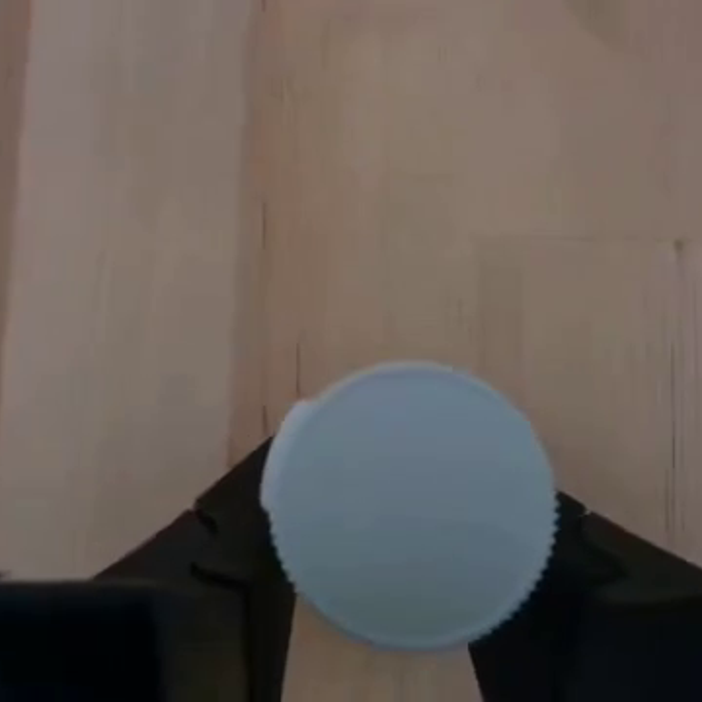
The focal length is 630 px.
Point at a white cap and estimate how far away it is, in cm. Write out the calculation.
Location: (410, 484)
Edge pixels: (348, 378), (477, 636)
Apparent span = sqrt((477 - 348)^2 + (636 - 378)^2) = 288 px
Actual span: about 2.9 cm
Depth = focal length * actual span / apparent span = 630 * 2.9 / 288 = 6.3 cm
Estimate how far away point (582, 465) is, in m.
0.123
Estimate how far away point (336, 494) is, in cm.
6.4
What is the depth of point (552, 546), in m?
0.066
